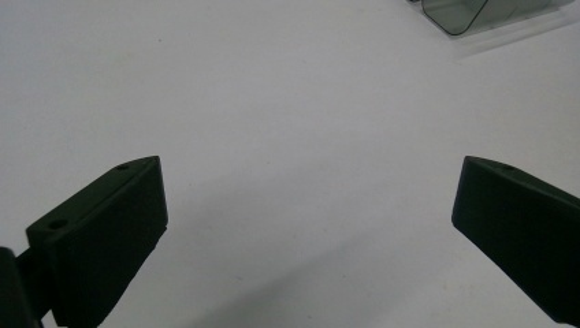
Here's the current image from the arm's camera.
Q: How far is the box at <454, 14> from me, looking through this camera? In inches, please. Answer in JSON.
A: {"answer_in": 11.1}
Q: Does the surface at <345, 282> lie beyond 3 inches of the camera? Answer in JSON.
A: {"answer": true}
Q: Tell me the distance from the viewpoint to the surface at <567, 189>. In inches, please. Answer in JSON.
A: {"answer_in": 8.1}
